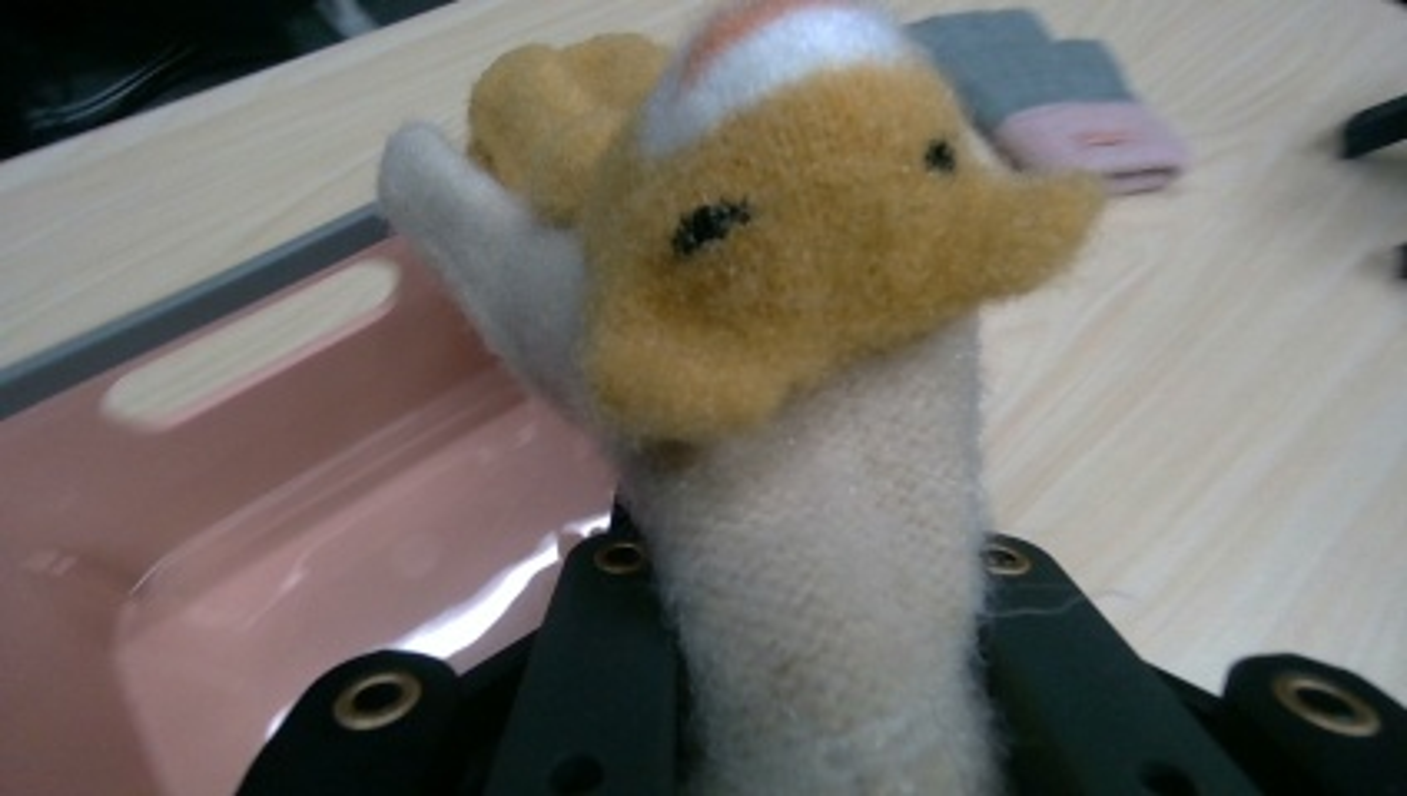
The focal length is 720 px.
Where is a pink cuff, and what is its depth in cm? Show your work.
Pixel: (1106, 140)
Edge pixels: (1000, 147), (1183, 147)
Apparent size = 1183 - 1000 = 183 px
Real size ≈ 8.7 cm
Depth = focal length × real size / apparent size = 720 × 8.7 / 183 = 34.2 cm
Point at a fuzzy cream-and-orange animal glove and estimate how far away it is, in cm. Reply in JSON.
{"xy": [731, 290], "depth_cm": 6.1}
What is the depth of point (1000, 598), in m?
0.074
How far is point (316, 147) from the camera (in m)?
0.351
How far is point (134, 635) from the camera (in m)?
0.228
